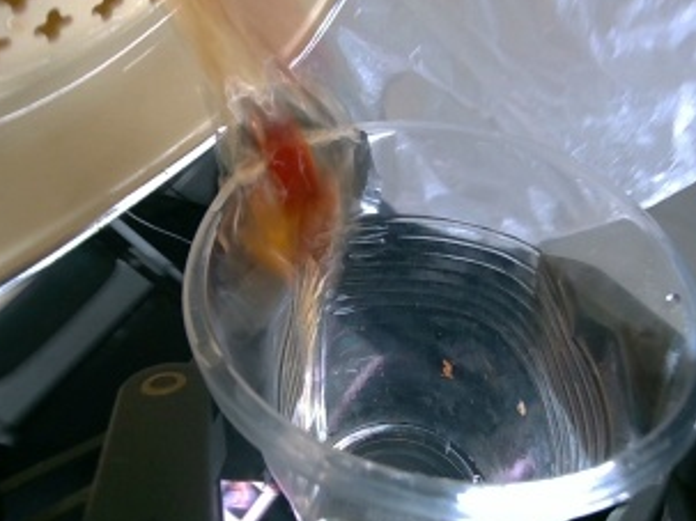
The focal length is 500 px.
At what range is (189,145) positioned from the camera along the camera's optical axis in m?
0.117

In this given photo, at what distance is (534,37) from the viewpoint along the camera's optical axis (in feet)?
0.470

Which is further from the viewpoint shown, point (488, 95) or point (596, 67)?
point (488, 95)

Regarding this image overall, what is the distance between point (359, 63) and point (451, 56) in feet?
0.126

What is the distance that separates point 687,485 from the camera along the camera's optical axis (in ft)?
0.210

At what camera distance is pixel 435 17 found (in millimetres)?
156

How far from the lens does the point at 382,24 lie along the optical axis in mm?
167

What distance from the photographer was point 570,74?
14.3cm

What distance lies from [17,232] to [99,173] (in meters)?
0.021

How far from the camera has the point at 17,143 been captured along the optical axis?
0.314ft

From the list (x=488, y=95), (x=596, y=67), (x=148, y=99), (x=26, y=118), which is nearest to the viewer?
(x=26, y=118)

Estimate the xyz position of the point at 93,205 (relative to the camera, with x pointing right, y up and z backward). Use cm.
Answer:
(-5.4, 1.2, -10.9)

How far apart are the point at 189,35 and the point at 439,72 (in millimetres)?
98

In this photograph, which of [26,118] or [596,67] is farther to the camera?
[596,67]

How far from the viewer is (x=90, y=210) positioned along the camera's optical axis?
0.356 feet

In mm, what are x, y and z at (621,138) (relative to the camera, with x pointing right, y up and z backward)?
(85, 38, -150)

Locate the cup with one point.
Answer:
[451,363]

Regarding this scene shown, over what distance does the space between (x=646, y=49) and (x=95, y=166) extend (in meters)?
0.143
